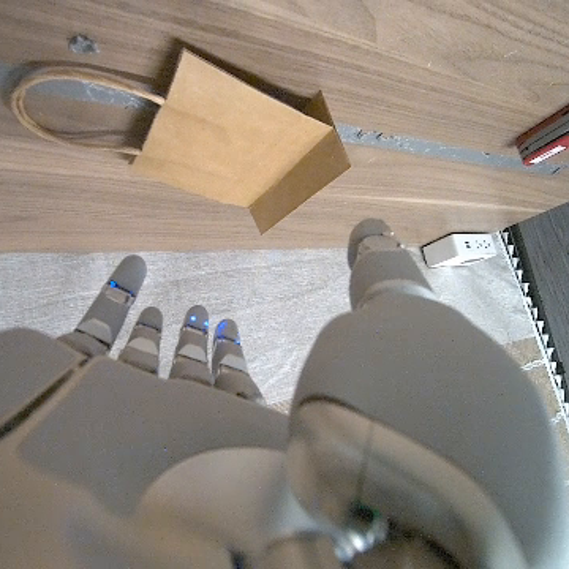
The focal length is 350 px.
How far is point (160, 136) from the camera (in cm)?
24.5
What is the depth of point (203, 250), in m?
0.520
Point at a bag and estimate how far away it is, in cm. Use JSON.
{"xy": [252, 152], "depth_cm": 27.1}
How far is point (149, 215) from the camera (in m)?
0.392
